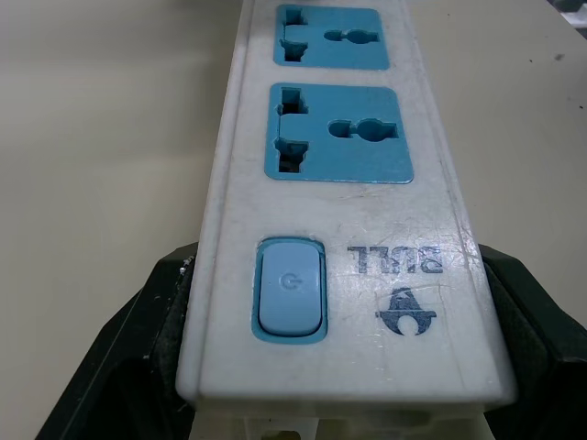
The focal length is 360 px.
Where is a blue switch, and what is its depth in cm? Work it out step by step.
Location: (291, 301)
Opposite edges: (290, 242), (290, 335)
Apparent span = 335 - 242 = 93 px
Physical span ≈ 1.8 cm
Distance from the camera = focal length × physical span / apparent span = 360 × 1.8 / 93 = 7.0 cm
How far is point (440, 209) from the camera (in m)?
0.076
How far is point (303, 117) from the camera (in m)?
0.089
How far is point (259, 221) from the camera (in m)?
0.073
